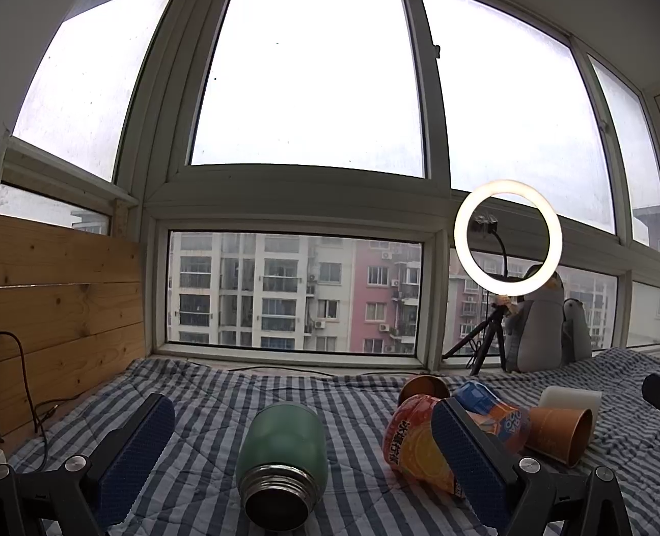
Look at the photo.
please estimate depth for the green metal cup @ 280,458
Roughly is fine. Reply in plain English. Around 19 cm.
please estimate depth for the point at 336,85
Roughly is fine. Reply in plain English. Around 73 cm.
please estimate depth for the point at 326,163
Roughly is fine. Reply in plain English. Around 72 cm.
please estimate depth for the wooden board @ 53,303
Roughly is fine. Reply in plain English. Around 32 cm.
